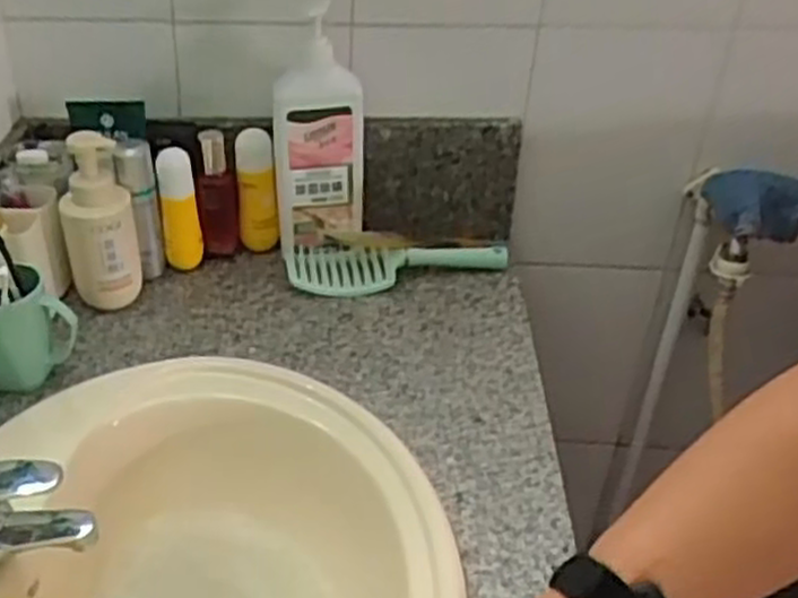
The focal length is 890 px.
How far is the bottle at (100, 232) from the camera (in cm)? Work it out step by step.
Opposite edges: (81, 130), (113, 311)
Actual size ≈ 19.8 cm
Apparent size = √((113 − 81)² + (311 − 130)²) = 184 px
Distance from the camera = focal length × actual size ÷ apparent size = 890 × 19.8 ÷ 184 = 95.8 cm
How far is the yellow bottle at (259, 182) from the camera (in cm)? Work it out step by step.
Opposite edges: (251, 127), (260, 253)
Actual size ≈ 15.1 cm
Apparent size = √((260 − 251)² + (253 − 127)²) = 126 px
Distance from the camera = focal length × actual size ÷ apparent size = 890 × 15.1 ÷ 126 = 106.7 cm
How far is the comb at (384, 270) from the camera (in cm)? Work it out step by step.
Opposite edges: (285, 270), (506, 268)
Actual size ≈ 25.1 cm
Apparent size = √((506 − 285)² + (270 − 268)²) = 221 px
Distance from the camera = focal length × actual size ÷ apparent size = 890 × 25.1 ÷ 221 = 101.1 cm
